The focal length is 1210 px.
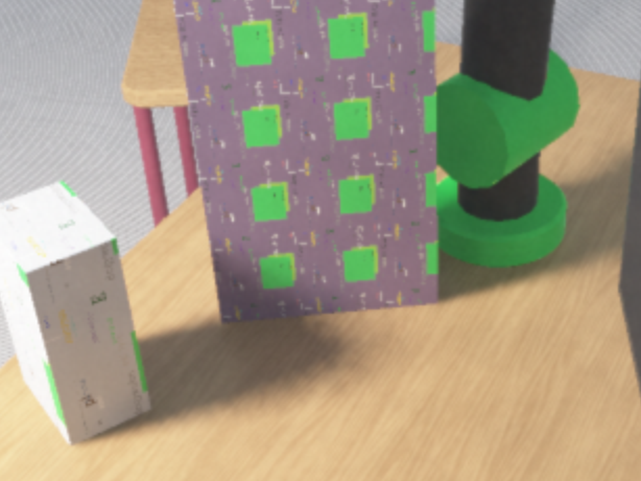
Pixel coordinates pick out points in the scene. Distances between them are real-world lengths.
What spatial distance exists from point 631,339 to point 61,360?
417 mm

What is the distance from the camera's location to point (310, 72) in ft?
3.011

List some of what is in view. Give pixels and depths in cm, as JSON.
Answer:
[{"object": "box", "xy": [67, 310], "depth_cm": 88.0}]

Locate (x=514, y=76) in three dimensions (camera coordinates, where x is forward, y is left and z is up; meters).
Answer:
(1.002, -0.161, 0.136)

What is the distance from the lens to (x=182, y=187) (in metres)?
2.510

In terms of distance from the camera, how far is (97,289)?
88.5cm

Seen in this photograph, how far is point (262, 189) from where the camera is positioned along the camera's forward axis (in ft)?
3.201

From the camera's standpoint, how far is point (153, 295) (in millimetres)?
1091

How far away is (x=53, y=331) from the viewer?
2.892 feet

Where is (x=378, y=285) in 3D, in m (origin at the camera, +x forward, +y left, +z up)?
(1.039, -0.050, -0.039)

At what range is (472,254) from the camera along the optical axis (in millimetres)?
1087

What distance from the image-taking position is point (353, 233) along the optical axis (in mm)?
1006
